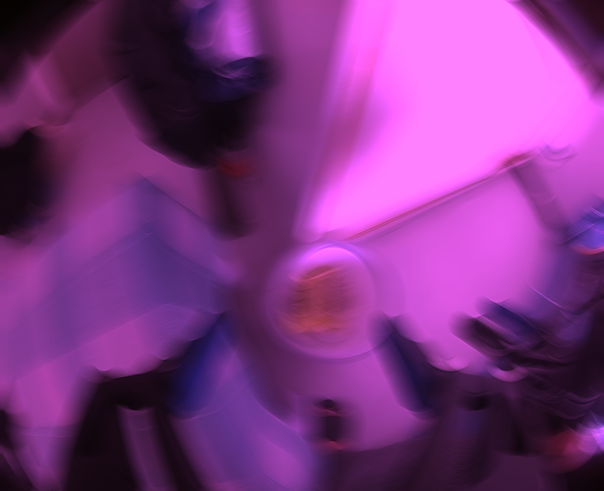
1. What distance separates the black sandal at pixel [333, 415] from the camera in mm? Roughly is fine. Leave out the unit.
449
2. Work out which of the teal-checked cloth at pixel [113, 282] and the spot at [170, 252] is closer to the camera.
teal-checked cloth at pixel [113, 282]
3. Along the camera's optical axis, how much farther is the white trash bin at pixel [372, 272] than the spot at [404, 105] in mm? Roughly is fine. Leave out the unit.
226
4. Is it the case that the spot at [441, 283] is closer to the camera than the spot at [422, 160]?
no
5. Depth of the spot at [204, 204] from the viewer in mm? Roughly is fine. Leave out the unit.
658
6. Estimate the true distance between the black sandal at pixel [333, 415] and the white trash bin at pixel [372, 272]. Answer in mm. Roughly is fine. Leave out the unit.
348
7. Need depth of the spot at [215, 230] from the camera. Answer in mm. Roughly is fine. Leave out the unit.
362
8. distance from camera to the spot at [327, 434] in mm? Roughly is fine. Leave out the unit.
398
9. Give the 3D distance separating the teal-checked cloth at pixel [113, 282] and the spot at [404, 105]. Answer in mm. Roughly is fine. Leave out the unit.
322
